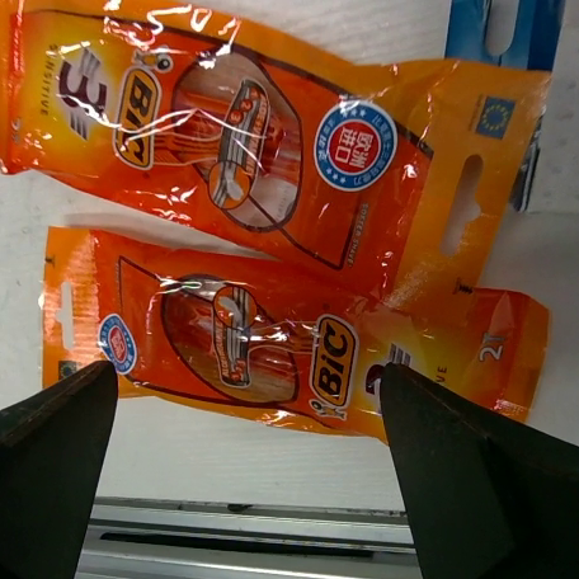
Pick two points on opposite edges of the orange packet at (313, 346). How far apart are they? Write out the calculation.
Physical size ≈ 18.6 cm
Endpoints: (44, 306), (536, 380)
Size in the image = sqrt((536 - 44)^2 + (380 - 306)^2) = 498 px
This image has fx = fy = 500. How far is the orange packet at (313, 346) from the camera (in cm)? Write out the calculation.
Distance = focal length * physical size / size in the image = 500 * 18.6 / 498 = 18.7 cm
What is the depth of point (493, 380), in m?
0.159
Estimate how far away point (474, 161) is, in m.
0.134
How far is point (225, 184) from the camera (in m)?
0.167
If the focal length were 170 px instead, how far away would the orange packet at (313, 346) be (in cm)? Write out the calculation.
Distance = focal length * physical size / size in the image = 170 * 18.6 / 498 = 6.3 cm
